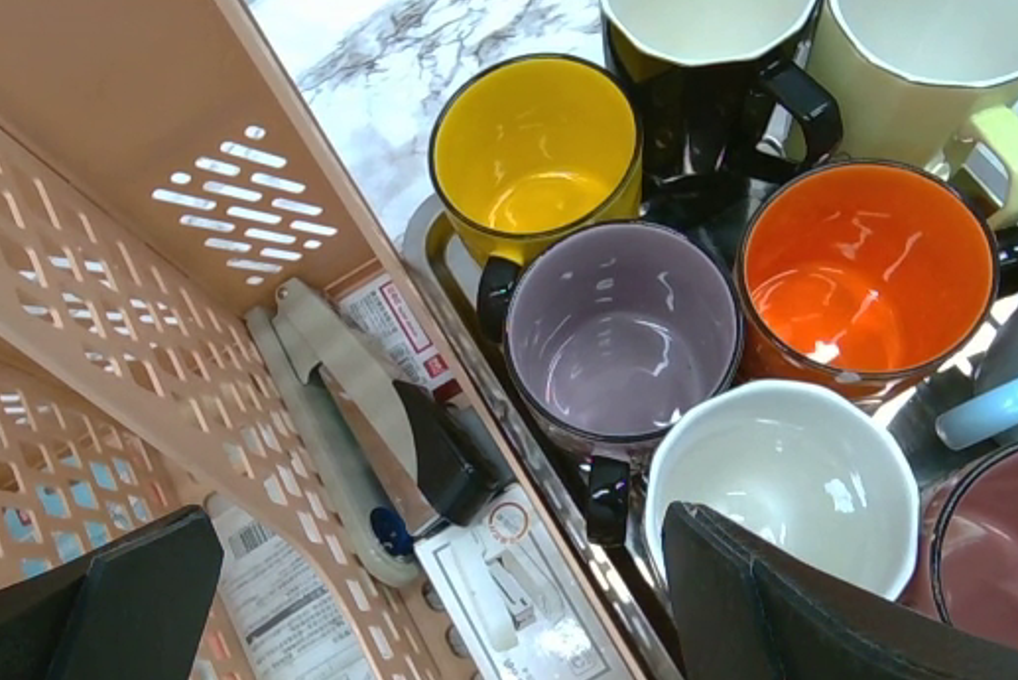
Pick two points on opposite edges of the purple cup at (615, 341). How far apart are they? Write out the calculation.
True span ≈ 9.1 cm
Edges: (549, 435), (687, 240)
Apparent span = √((687 - 549)² + (435 - 240)²) = 239 px
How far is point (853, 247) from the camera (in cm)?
33.0
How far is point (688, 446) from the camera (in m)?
0.258
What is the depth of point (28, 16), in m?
0.210
